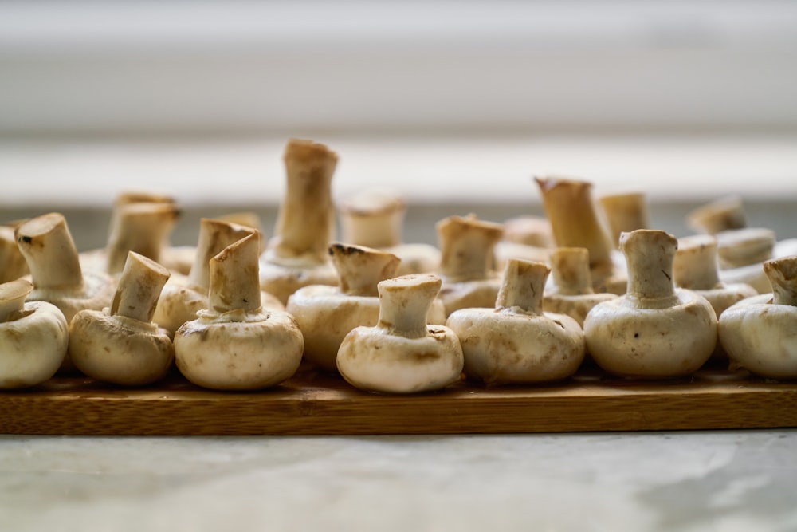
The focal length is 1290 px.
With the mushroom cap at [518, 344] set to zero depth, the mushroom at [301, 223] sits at 0.077 m.
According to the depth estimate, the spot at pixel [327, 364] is 0.406 m from the camera.
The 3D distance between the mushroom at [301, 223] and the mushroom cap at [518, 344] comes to 0.111 m.
